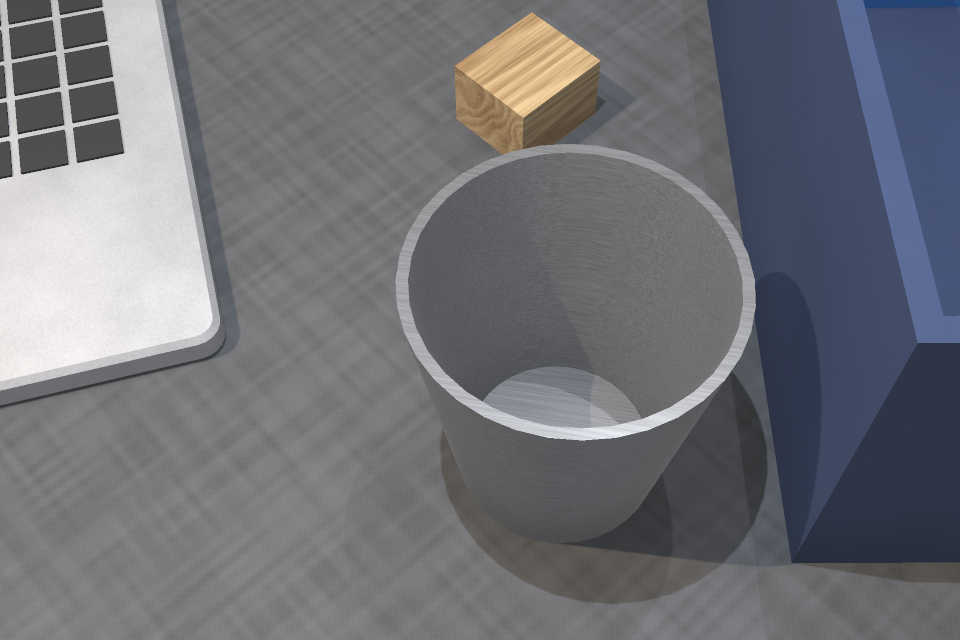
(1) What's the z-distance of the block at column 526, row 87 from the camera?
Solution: Maybe 16.0 inches.
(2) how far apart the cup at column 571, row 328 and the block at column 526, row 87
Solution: I get 3.8 inches.
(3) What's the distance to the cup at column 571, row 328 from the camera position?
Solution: Depth: 14.1 inches.
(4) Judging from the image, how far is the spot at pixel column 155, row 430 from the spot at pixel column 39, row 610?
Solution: 2.4 inches
